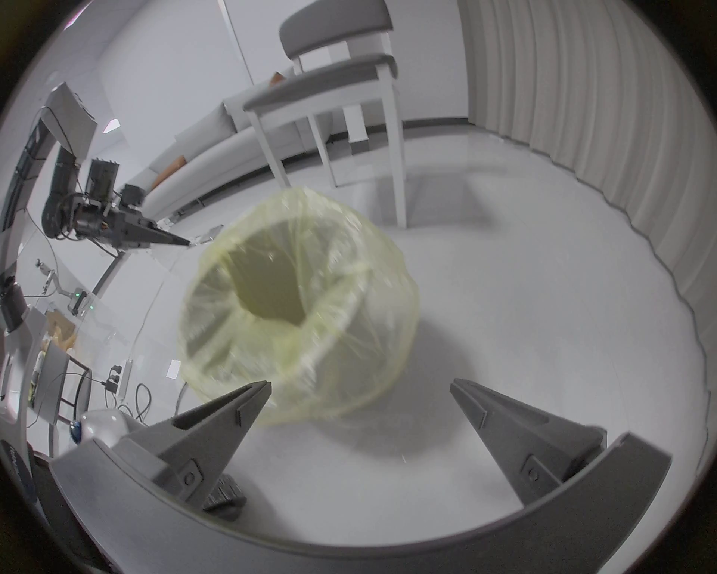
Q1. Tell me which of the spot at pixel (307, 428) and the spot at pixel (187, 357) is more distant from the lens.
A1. The spot at pixel (307, 428).

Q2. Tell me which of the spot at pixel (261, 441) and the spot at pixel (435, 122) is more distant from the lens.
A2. The spot at pixel (435, 122).

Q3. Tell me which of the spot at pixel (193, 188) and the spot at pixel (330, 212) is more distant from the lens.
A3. The spot at pixel (193, 188).

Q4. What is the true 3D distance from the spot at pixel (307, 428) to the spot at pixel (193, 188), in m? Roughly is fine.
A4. Around 1.93 meters.

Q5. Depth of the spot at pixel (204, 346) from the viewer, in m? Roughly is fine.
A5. Around 0.16 meters.

